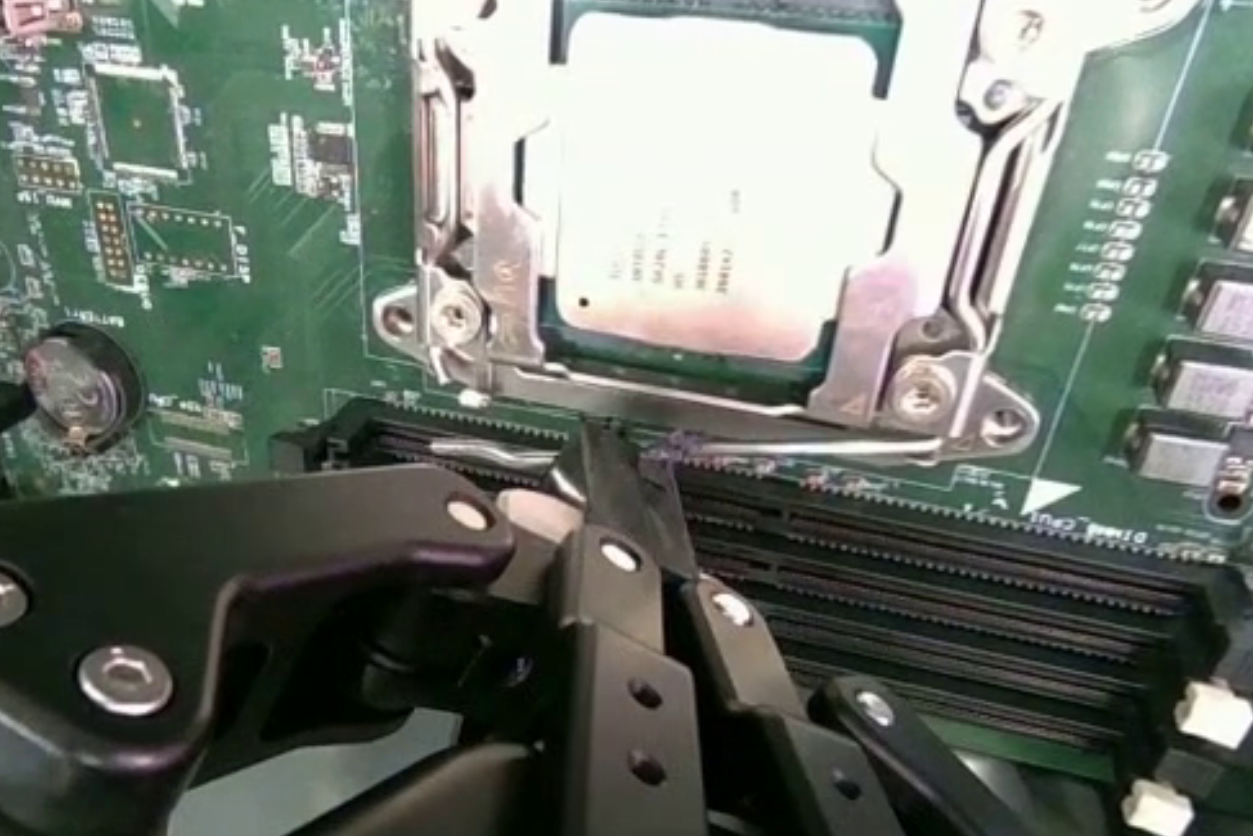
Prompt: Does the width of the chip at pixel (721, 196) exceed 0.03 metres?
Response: Yes.

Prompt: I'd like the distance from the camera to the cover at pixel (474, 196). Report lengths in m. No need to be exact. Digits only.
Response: 0.15

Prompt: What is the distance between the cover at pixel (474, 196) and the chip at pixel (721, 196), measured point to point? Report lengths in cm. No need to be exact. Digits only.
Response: 4

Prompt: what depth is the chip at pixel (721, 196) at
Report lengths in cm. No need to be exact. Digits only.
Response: 13

